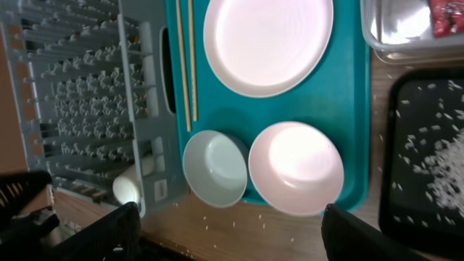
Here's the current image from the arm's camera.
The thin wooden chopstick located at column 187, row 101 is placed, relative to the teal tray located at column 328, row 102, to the left in this shot.
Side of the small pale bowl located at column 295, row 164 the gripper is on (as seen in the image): left
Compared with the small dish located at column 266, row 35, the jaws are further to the left in the image.
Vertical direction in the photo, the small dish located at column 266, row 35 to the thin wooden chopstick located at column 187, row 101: down.
